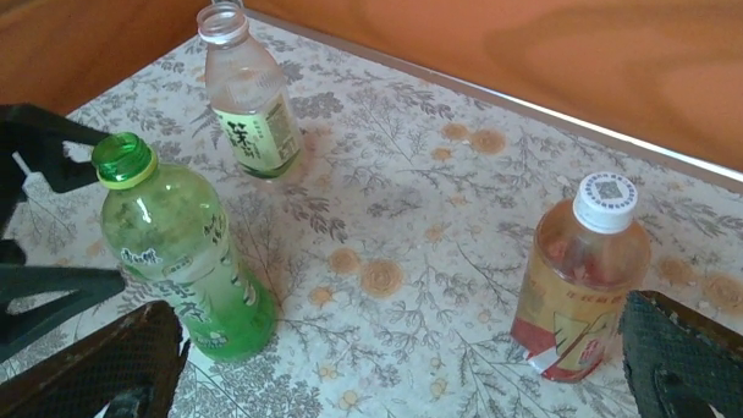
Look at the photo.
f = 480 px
To push the green bottle at (164,223) away from the gripper, which side of it should your hand go on, left or right, as seen from the camera?
Answer:
right
To slide the white cap at (606,198) toward the green bottle at (164,223), which way do I push it, right or left, from the camera's view?
Answer:
left
